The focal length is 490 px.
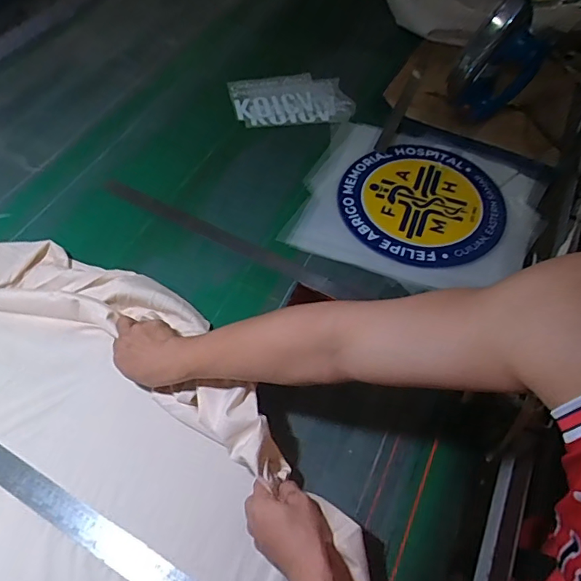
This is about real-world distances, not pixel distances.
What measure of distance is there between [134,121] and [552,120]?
976 millimetres

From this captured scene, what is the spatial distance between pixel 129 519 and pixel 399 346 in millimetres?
396

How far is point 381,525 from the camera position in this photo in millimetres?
583

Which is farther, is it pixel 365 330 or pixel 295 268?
pixel 295 268

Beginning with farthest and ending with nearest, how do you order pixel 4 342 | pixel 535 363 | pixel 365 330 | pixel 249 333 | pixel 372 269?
pixel 372 269 → pixel 4 342 → pixel 249 333 → pixel 365 330 → pixel 535 363

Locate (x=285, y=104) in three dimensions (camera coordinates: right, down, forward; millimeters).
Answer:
(-10, -396, 1032)

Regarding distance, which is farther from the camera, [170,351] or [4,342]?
[4,342]

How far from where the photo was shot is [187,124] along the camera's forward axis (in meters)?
0.97

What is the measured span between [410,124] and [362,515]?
2.487 feet

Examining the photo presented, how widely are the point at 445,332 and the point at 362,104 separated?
2.640 feet

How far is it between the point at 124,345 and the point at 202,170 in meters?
0.42

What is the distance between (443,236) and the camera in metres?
0.83

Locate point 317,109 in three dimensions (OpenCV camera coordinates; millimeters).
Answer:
(58, -387, 1036)

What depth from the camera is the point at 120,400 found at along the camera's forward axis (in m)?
0.65

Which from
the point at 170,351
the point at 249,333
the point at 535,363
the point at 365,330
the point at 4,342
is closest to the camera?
the point at 535,363

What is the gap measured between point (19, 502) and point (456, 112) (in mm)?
1030

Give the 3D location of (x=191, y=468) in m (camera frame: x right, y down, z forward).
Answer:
(-0.124, 0.221, 0.603)

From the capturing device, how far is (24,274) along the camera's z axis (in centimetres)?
74.0

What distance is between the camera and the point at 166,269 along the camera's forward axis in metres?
0.81

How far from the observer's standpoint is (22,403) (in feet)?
2.16

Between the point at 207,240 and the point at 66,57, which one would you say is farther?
the point at 66,57

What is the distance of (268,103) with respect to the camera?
102.6 cm

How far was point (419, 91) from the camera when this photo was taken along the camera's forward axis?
1.05 meters
